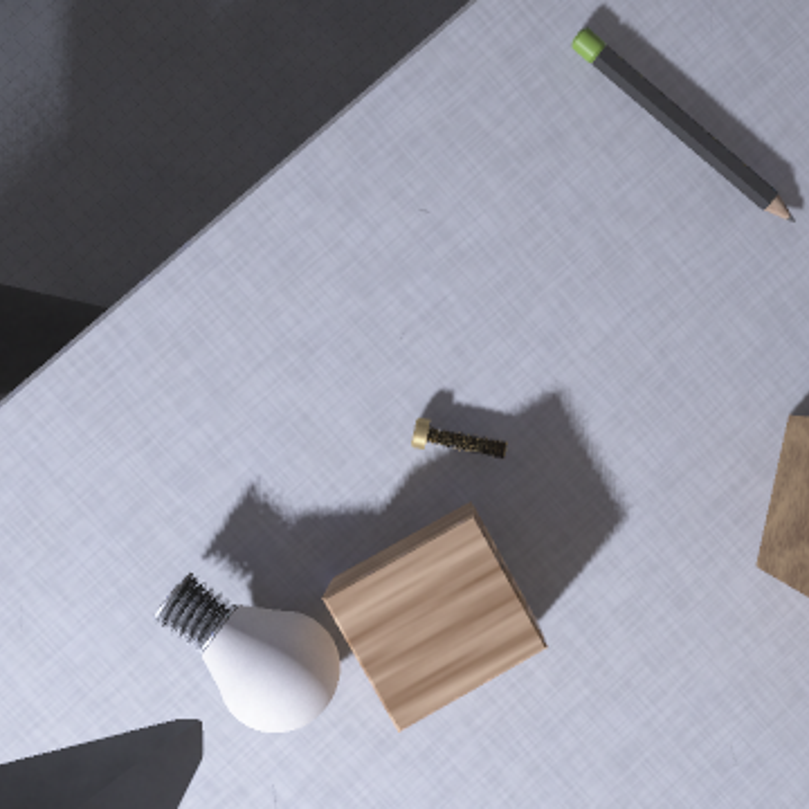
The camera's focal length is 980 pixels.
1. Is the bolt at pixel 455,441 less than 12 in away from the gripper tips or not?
Yes.
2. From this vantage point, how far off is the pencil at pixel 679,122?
The camera is 11.7 in from the pencil at pixel 679,122.
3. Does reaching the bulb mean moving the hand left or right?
Left, as far as I can tell.
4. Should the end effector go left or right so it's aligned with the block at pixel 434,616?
Confirmed: left.
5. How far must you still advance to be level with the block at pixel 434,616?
I'd say 4.4 in.
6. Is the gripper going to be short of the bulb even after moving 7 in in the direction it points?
No.
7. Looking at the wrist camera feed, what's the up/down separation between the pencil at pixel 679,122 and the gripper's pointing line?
Shift 4.7 in up to line up.
